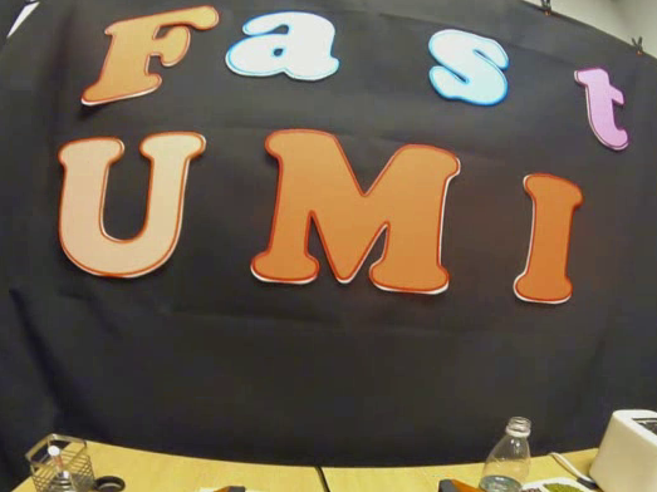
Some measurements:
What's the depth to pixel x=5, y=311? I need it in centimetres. 64.9 centimetres
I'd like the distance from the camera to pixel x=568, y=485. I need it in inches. 18.3 inches
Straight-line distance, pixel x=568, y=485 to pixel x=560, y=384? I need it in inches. 9.8 inches
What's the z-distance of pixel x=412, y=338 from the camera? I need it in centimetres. 68.6 centimetres
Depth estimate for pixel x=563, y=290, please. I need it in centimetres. 69.2 centimetres
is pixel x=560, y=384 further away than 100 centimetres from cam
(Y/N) N
